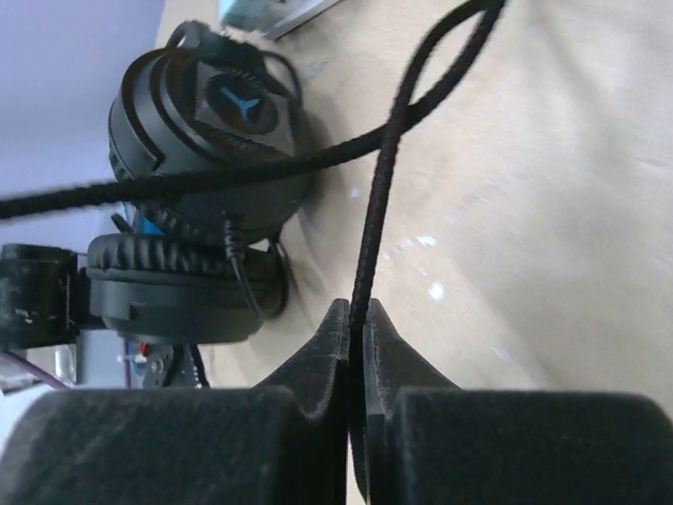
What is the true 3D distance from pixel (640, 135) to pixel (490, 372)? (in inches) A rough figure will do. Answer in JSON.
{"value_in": 4}
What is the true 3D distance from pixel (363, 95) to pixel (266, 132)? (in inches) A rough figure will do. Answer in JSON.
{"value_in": 2}
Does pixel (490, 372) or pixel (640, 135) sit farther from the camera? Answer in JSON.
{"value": "pixel (490, 372)"}
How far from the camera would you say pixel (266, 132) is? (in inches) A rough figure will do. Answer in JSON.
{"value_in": 8}
